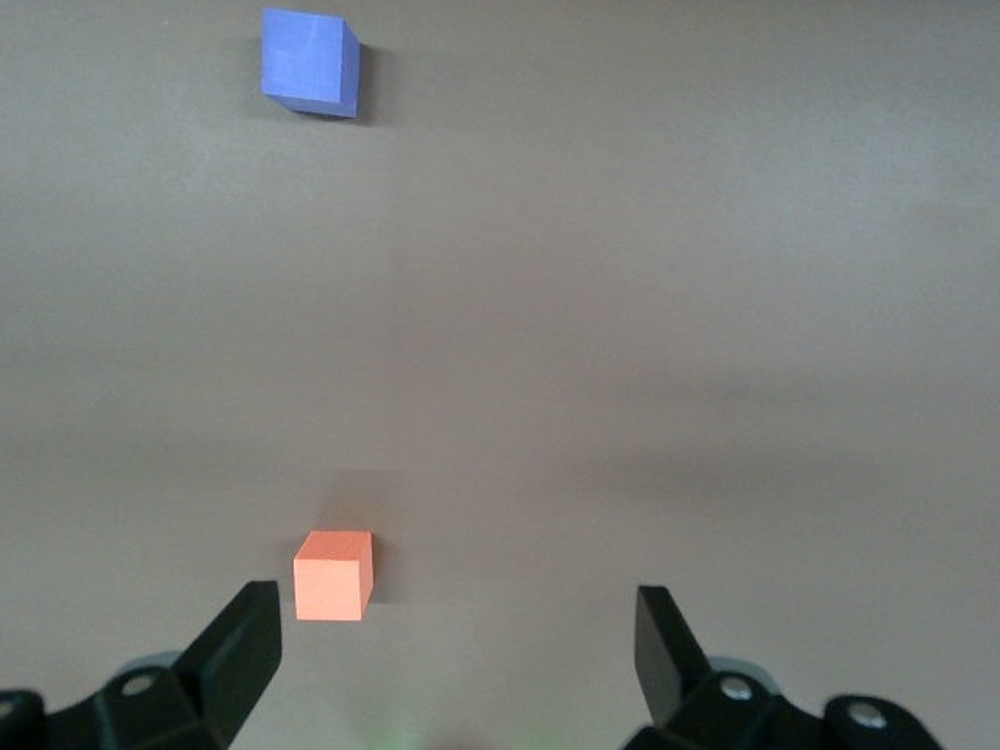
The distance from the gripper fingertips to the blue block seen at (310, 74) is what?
approx. 0.44 meters
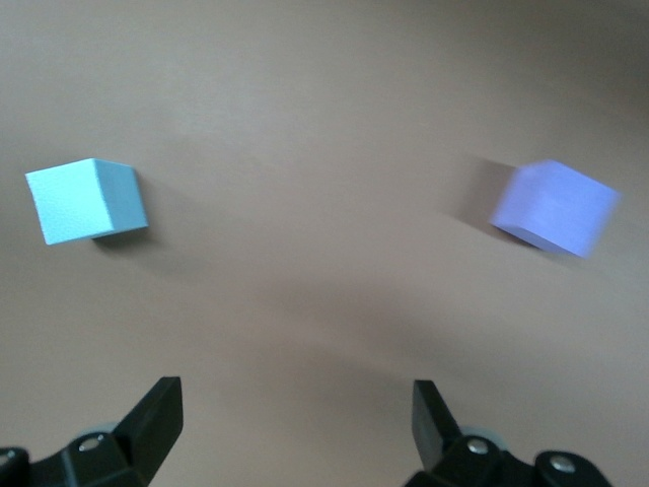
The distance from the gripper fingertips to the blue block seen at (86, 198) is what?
approx. 0.26 meters
